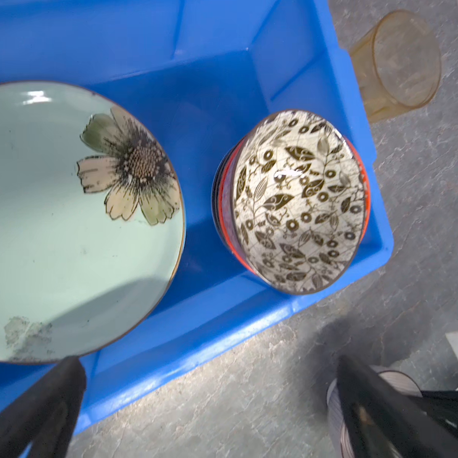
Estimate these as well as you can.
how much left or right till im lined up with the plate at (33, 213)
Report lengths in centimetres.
left: 13.3 cm

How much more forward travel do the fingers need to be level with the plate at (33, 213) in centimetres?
around 12.6 cm

